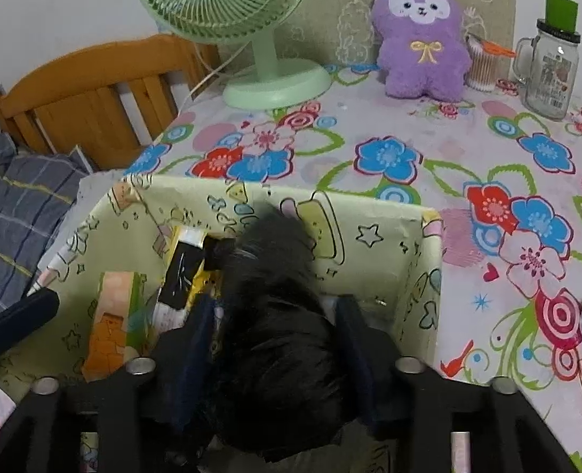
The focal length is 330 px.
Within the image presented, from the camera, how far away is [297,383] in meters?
0.087

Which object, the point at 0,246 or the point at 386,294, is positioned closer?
the point at 386,294

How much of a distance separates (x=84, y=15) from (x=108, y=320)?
29.92 inches

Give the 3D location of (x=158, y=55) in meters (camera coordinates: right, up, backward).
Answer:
(-0.267, 0.365, -0.555)

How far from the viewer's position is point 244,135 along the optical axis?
1.306 ft

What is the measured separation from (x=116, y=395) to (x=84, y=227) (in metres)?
0.143

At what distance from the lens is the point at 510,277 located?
0.706ft

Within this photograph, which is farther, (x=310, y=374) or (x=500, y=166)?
(x=500, y=166)

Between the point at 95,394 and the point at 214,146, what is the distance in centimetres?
36.5

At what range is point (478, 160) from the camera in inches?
12.18

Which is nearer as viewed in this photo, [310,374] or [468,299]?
[310,374]

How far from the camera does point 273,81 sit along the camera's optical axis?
454 mm

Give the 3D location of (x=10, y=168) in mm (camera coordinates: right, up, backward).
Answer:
(-869, 200, -727)

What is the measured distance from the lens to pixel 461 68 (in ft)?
1.218

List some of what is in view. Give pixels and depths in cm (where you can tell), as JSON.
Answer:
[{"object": "pale yellow cartoon-print fabric bin", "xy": [377, 228], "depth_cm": 15.7}, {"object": "yellow-black tissue pack", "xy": [182, 275], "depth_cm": 15.3}, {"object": "purple plush", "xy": [422, 38], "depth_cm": 35.7}, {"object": "glass jar mug", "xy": [551, 73]}, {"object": "orange-green tissue pack", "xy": [113, 323], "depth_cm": 13.8}, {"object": "cotton-swab cup", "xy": [482, 65], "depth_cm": 38.9}]

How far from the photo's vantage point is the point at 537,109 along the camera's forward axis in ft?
1.174

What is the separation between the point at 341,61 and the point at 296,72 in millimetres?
124

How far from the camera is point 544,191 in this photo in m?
0.266
